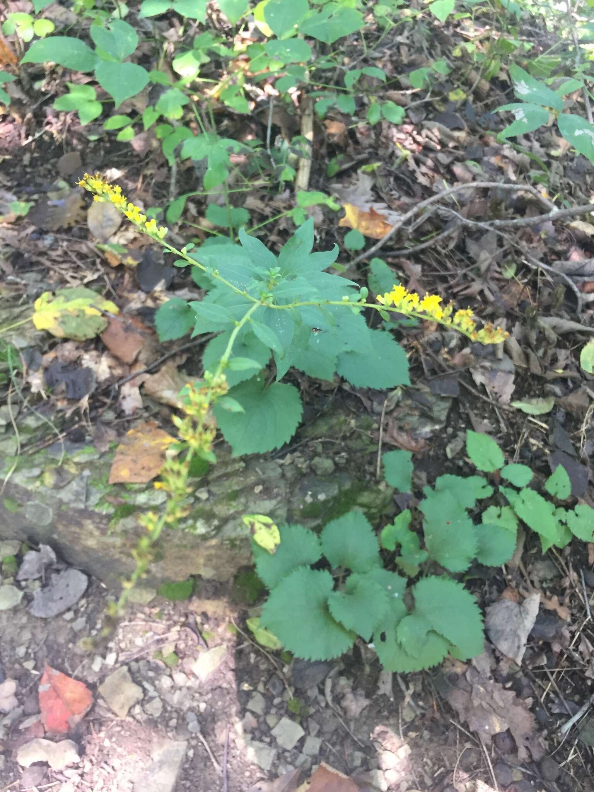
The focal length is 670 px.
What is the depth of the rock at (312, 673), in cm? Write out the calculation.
Edge pixels: (290, 669), (332, 669)
Actual size: about 3.7 cm
Size in the image = 332 - 290 = 42 px
Depth = focal length * actual size / size in the image = 670 * 3.7 / 42 = 59.0 cm
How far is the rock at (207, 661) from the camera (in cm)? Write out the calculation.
Edge pixels: (224, 645), (199, 680)
Actual size: about 3.8 cm
Size in the image = sqrt((224 - 199)^2 + (680 - 645)^2) = 43 px
Depth = focal length * actual size / size in the image = 670 * 3.8 / 43 = 59.2 cm
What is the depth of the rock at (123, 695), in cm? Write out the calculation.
Edge pixels: (108, 675), (134, 706)
Actual size: about 3.5 cm
Size in the image = sqrt((134 - 108)^2 + (706 - 675)^2) = 40 px
Depth = focal length * actual size / size in the image = 670 * 3.5 / 40 = 58.6 cm
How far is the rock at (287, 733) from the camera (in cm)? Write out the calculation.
Edge pixels: (297, 723), (278, 745)
Actual size: about 2.5 cm
Size in the image = sqrt((297 - 278)^2 + (745 - 723)^2) = 29 px
Depth = focal length * actual size / size in the image = 670 * 2.5 / 29 = 57.8 cm
